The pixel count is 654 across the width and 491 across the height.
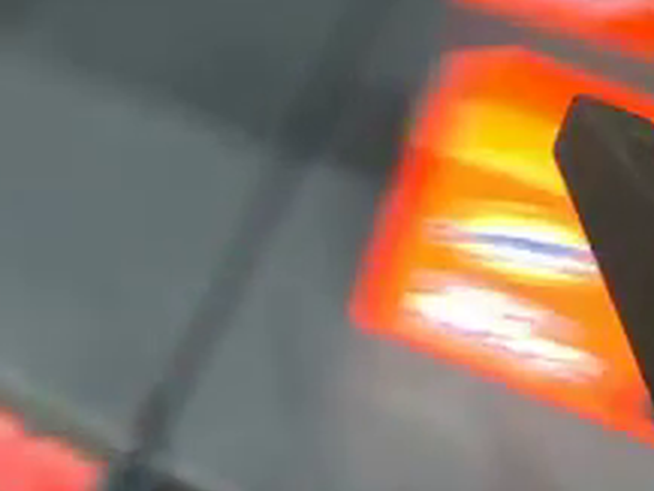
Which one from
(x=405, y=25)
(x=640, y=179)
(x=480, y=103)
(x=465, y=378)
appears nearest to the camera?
(x=640, y=179)

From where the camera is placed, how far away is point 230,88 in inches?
15.33

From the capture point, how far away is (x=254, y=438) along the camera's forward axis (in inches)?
12.52

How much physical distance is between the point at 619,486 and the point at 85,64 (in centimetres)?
23.8

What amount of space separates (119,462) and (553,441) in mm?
137

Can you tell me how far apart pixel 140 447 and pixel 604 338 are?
0.471 ft

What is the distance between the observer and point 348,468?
319 millimetres

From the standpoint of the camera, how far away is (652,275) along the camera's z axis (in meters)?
0.113

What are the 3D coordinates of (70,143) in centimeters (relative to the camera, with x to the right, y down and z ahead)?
(-9.7, -3.8, 36.2)

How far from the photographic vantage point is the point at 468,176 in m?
0.283

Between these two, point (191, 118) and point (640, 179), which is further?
point (191, 118)

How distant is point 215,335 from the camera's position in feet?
1.096

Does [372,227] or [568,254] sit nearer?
[568,254]

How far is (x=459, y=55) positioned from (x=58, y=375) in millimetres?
211

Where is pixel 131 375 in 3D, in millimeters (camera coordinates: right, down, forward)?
(-64, 43, 321)

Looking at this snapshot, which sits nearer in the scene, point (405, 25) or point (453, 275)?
point (453, 275)

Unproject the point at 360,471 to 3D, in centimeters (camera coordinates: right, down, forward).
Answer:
(0.8, 6.9, 32.0)

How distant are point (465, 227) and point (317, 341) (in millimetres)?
69

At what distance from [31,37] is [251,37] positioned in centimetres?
9.1

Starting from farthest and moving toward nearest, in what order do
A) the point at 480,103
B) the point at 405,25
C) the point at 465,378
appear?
the point at 405,25
the point at 465,378
the point at 480,103

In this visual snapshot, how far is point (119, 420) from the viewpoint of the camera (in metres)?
0.312

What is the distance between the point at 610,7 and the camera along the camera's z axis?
44.2 cm

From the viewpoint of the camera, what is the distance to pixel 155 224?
352 millimetres
